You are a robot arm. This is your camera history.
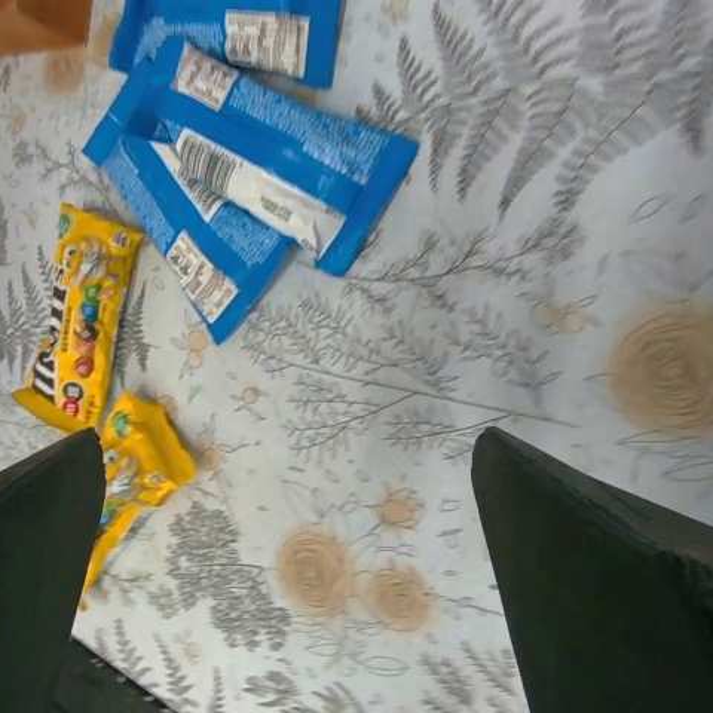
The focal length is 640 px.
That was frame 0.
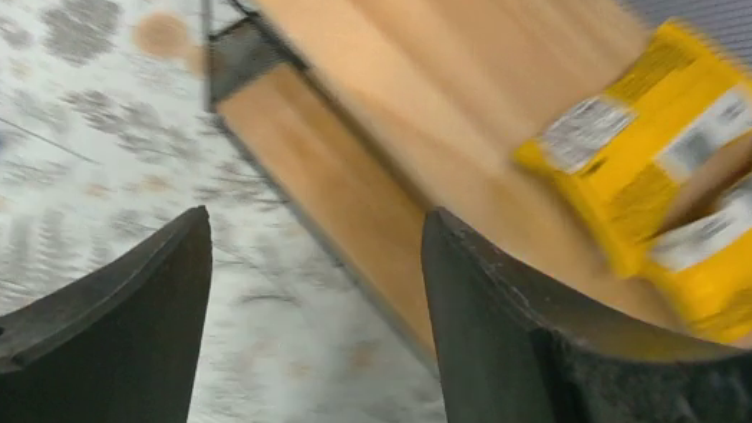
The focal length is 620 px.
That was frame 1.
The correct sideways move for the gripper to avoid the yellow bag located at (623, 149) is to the left.
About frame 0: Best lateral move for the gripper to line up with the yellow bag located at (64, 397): left.
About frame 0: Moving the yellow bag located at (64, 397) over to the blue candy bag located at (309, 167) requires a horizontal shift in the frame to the right.
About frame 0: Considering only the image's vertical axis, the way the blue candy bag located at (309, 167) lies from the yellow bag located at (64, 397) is up.
